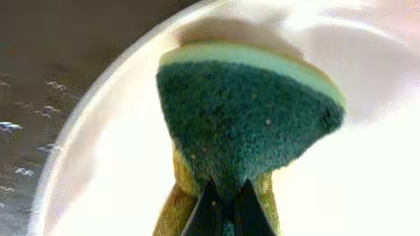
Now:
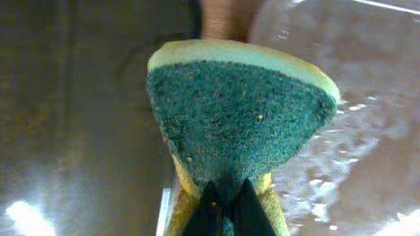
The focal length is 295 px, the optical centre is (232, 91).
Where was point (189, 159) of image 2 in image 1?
moved
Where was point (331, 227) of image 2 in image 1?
out of view
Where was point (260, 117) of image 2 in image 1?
moved
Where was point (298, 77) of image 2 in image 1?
moved
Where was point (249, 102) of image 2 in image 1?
moved
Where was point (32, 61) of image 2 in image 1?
out of view
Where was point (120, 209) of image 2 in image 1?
out of view
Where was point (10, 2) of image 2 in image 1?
out of view
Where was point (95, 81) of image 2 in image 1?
out of view
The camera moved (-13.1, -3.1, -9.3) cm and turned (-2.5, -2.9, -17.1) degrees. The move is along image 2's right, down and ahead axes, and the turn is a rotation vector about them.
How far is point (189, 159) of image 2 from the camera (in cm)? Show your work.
Same point in image 1: it moved, so can't triangulate
Depth by eye ≈ 9.5 cm
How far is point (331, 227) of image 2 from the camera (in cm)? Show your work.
Same point in image 1: out of view, so can't triangulate
Depth by eye ≈ 21.8 cm
